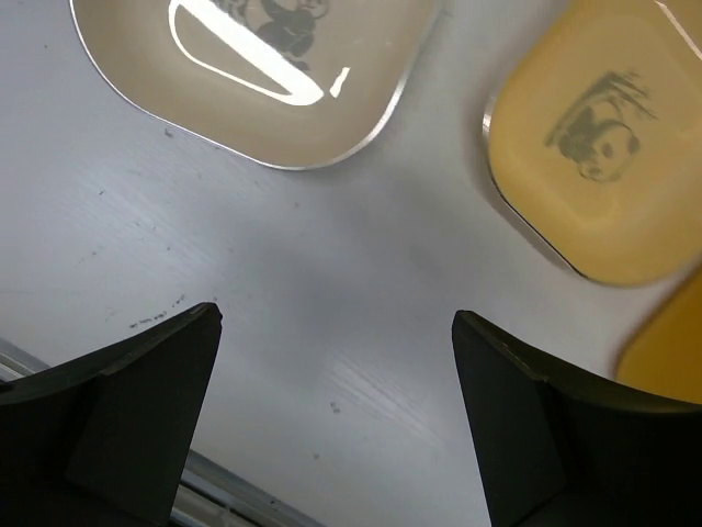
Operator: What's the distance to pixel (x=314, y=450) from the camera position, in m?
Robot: 0.287 m.
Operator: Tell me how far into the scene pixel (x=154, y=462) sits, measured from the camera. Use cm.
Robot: 10.4 cm.
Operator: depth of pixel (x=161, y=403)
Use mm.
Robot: 107 mm.
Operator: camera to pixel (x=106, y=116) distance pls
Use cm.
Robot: 21.9 cm.
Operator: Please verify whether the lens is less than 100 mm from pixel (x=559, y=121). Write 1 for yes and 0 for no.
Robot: 0
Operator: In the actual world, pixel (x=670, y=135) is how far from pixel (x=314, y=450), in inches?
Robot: 11.2 in.
